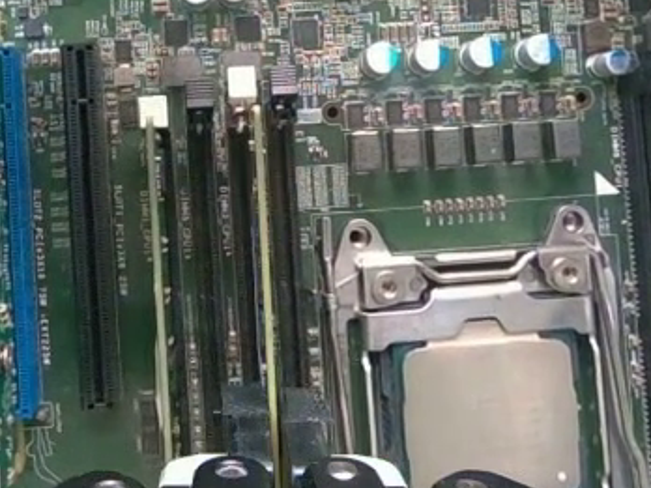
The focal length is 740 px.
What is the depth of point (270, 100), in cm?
18.2
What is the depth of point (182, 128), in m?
0.186
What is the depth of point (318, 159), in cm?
19.1
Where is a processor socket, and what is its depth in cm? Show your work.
Position in the image: (494, 395)
Edges: (402, 409), (580, 406)
Apparent size = √((580 - 402)² + (409 - 406)²) = 178 px
Real size ≈ 4.5 cm
Depth = focal length × real size / apparent size = 740 × 4.5 / 178 = 18.7 cm
